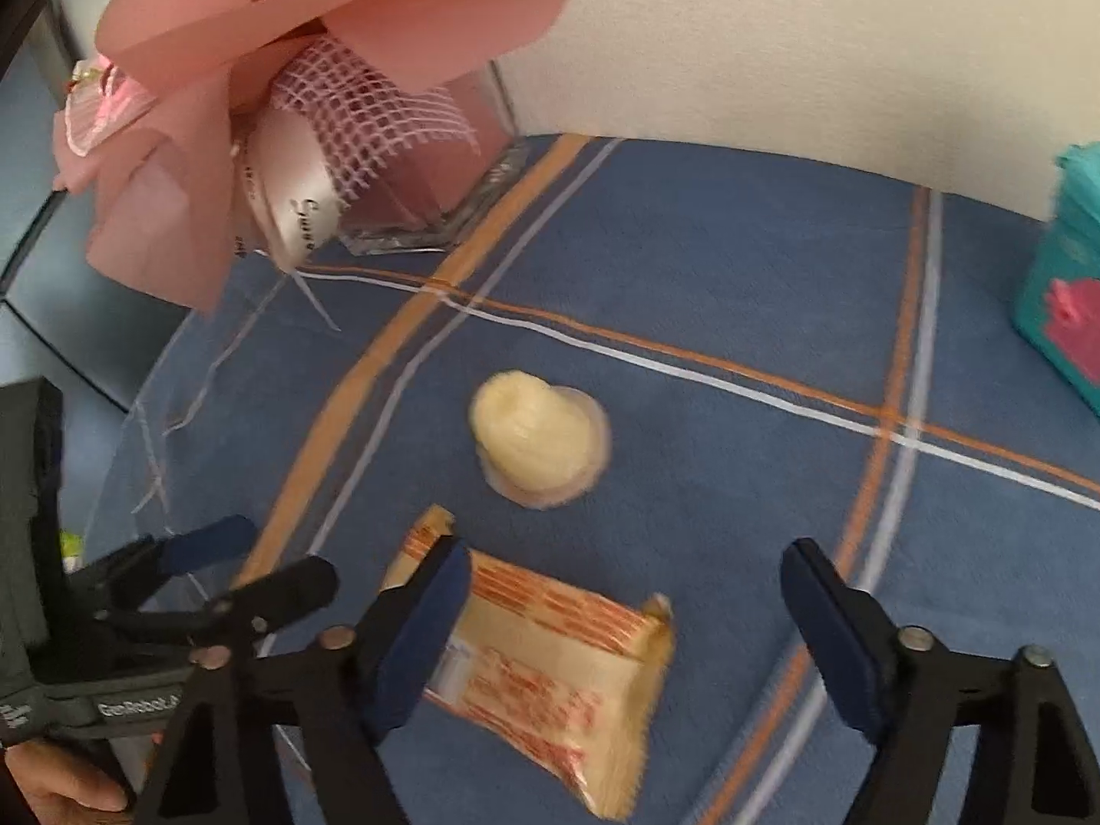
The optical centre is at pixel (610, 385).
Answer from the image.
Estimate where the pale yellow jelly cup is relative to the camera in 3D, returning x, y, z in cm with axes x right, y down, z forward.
(-2.6, 0.8, 14.4)

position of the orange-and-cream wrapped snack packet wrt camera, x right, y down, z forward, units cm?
(-1.7, 6.3, 10.3)

